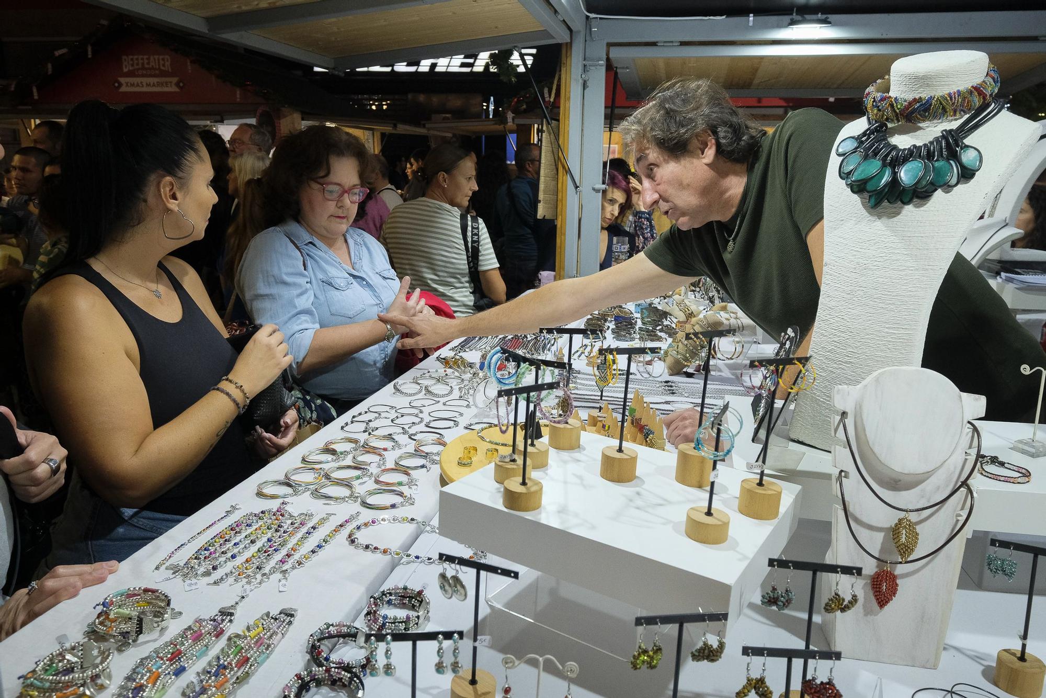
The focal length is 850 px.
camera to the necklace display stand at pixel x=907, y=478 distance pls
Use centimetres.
91.8
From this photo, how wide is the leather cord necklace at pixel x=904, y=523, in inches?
5.2
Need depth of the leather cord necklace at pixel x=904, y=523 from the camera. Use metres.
0.924
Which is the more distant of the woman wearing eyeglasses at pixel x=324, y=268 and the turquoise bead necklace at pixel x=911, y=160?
woman wearing eyeglasses
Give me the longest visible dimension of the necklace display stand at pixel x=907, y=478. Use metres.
0.319
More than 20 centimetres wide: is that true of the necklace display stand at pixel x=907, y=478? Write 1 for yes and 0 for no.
0
